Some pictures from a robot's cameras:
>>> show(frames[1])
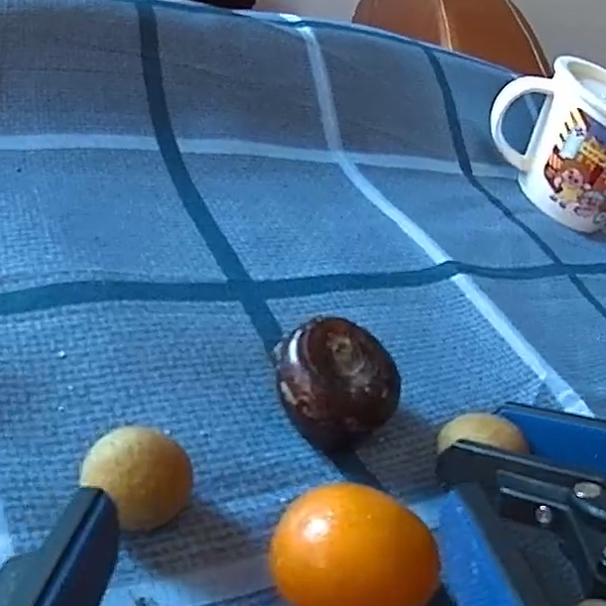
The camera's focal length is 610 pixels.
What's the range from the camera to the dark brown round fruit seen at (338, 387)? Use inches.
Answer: 6.8 inches
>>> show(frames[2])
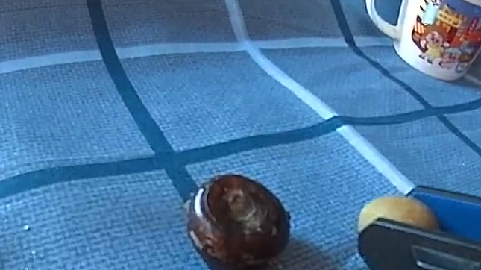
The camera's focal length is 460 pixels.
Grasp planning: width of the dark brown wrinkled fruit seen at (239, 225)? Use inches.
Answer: 1.5 inches
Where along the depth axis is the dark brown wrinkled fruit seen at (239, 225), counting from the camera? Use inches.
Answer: 6.5 inches
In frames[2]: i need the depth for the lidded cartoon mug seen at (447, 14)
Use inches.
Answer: 12.6 inches
